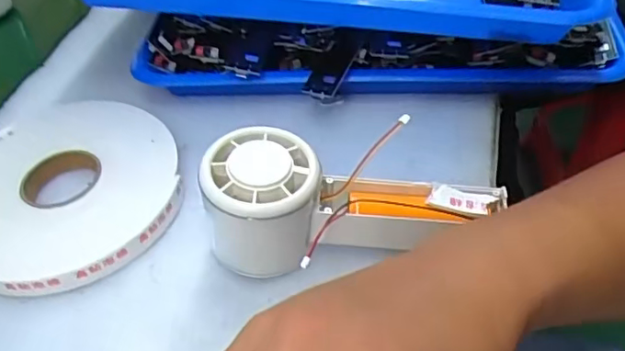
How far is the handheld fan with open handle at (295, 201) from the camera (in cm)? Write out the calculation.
Endpoints: (212, 251), (506, 189)
Real size ≈ 15.2 cm
Size in pixels = √((506 − 212)² + (251 − 189)²) = 300 px
Focal length ≈ 580 px
Distance from the camera = focal length × real size / size in pixels = 580 × 15.2 / 300 = 29.4 cm
